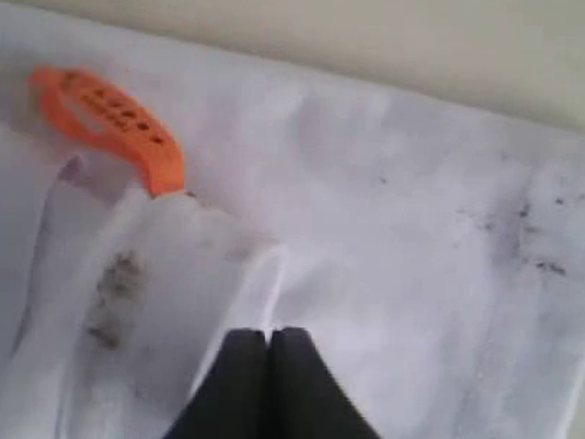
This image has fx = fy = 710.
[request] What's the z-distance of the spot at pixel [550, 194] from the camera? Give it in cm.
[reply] about 16.4 centimetres
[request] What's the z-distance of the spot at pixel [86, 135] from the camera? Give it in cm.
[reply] about 17.2 centimetres
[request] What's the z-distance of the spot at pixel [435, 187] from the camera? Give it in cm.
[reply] about 16.5 centimetres
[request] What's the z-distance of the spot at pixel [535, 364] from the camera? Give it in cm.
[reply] about 15.9 centimetres
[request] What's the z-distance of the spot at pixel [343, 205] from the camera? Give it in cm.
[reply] about 16.7 centimetres
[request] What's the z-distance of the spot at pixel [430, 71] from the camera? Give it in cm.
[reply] about 17.4 centimetres
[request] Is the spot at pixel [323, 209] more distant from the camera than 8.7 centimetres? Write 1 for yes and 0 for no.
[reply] 1
